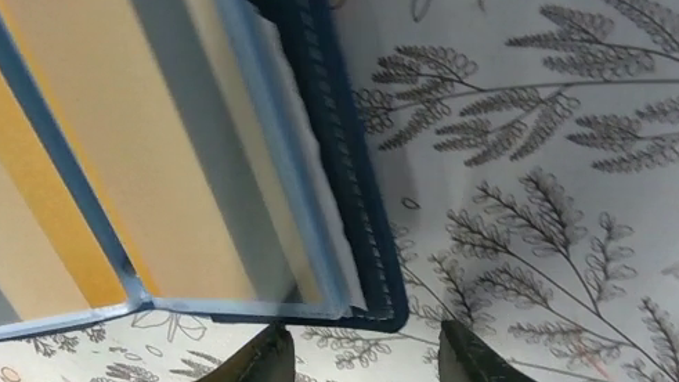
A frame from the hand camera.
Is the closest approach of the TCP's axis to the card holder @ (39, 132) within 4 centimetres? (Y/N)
N

